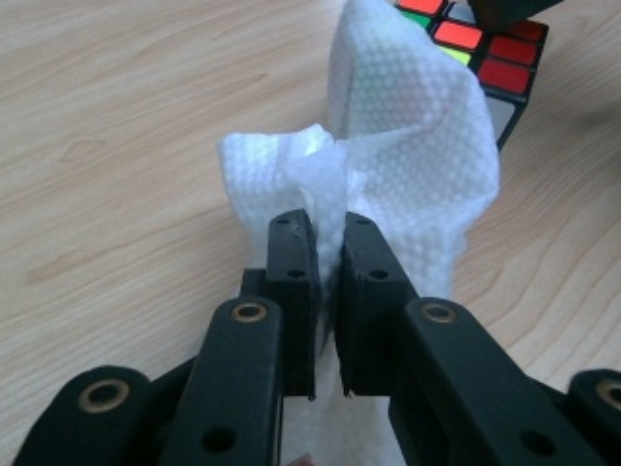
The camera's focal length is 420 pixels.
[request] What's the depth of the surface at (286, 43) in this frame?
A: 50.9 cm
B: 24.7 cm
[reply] B
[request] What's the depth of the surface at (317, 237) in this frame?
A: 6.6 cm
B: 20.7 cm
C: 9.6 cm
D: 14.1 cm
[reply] C
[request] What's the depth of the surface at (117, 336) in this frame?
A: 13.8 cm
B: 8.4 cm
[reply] A
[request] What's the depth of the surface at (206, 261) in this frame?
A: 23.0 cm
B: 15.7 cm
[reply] B
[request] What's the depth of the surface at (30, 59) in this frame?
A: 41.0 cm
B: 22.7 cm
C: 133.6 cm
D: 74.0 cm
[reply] B
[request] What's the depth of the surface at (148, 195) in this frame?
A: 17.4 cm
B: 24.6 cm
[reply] A
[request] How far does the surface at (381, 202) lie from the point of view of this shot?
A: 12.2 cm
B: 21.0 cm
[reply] A
